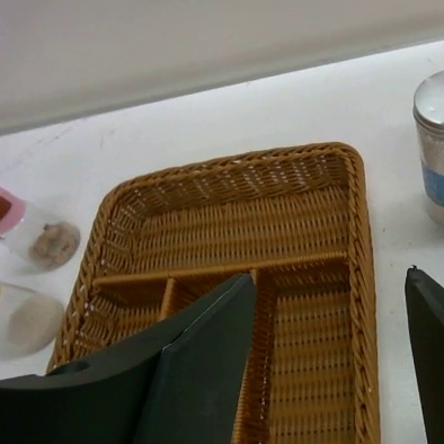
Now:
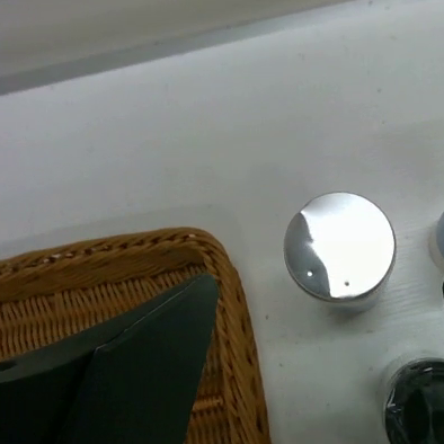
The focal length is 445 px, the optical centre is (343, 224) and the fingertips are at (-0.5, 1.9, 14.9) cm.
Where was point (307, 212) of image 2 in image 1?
[431, 80]
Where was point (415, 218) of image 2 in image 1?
out of view
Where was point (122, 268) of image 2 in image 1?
[278, 181]
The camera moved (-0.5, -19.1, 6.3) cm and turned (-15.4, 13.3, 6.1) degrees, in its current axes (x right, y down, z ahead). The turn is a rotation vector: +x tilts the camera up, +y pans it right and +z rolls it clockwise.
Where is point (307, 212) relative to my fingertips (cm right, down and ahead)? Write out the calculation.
Match in image 1: (431, 80)
Lens distortion: small
Corrected for the turn = (431, 80) rotated by (15.4, -13.3, -6.1) degrees = (306, -69)
Disparity in y = -69 − 212 = -281 px
Pixels from centre = -69 − 224 = -293 px
Depth = (focal length × move down − pixels from centre × move ahead) ÷ disparity = (445 × (-19.1) − (-293) × 6.3) ÷ (-281) = (-8499.5 − (-1845.9)) ÷ (-281) = -6653.6 ÷ (-281) = 23.7 cm
Right of the camera = (x − centre x) × depth ÷ focal length = (307 − 343) × 23.7 ÷ 445 = -1.9 cm
Down from the camera = (y − centre y) × depth ÷ focal length = (212 − 224) × 23.7 ÷ 445 = -0.6 cm
From the fingertips = (right, down, depth) − fingertips = (-1.9, -0.6, 23.7) − (-0.5, 1.9, 14.9) = (-1.4, -2.5, 8.8) cm
Is that point where the fingertips would close? no
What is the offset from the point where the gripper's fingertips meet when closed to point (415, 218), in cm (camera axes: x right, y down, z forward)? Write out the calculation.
Match in image 1: out of view, so can't triangulate
Estimated depth ≈ 38.4 cm
Right of the camera = (x − centre x) × depth ÷ focal length = (415 − 343) × 38.4 ÷ 445 = 6.2 cm
Down from the camera = (y − centre y) × depth ÷ focal length = (218 − 224) × 38.4 ÷ 445 = -0.5 cm
From the fingertips = (right, down, depth) − fingertips = (6.2, -0.5, 38.4) − (-0.5, 1.9, 14.9) = (6.7, -2.4, 23.5) cm
Is that point where the fingertips would close? no
